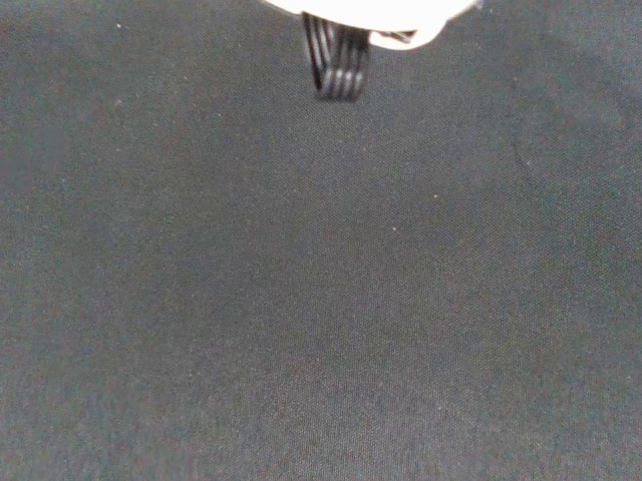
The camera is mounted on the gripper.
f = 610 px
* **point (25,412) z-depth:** 237 mm
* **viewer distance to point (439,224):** 216 mm
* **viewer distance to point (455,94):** 220 mm
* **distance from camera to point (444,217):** 216 mm
